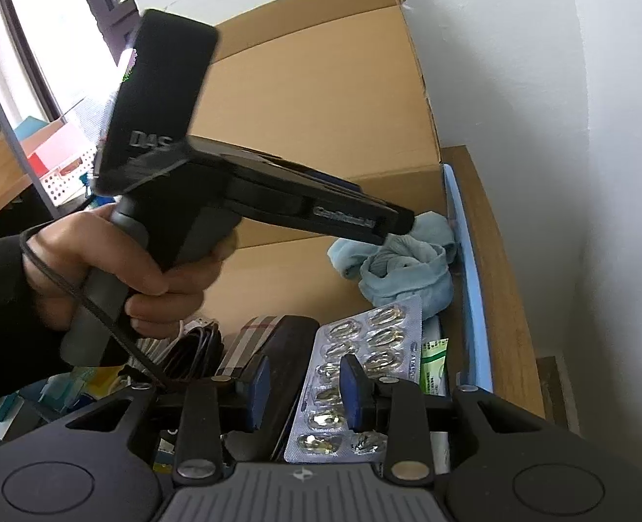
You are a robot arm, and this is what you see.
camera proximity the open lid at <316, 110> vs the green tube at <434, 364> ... The green tube
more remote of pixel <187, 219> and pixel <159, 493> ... Pixel <187, 219>
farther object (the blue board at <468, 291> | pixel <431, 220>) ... Pixel <431, 220>
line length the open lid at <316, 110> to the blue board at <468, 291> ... 252 mm
